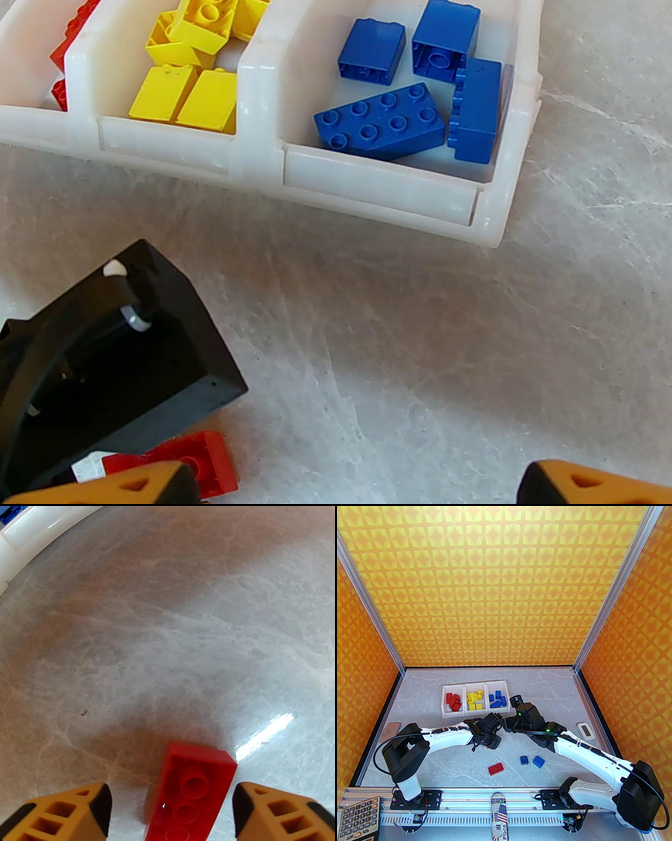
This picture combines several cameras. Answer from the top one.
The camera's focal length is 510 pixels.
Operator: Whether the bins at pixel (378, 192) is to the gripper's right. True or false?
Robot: True.
